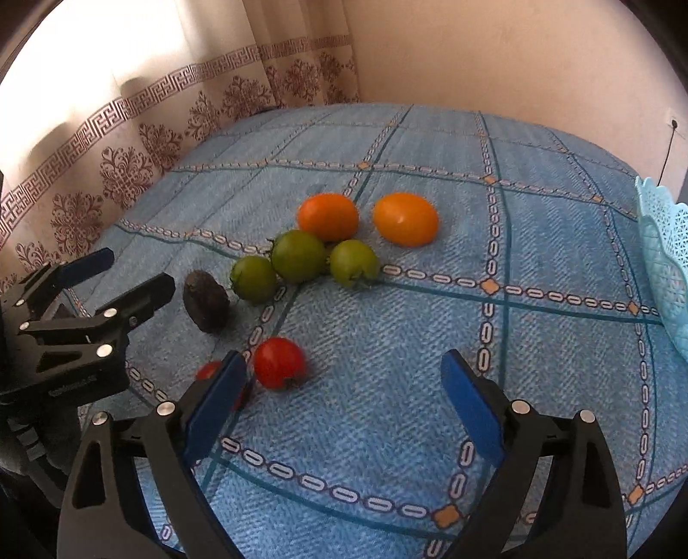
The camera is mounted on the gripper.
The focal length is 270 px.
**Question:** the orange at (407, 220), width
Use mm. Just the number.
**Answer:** 44

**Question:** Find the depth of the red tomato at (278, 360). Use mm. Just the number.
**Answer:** 117

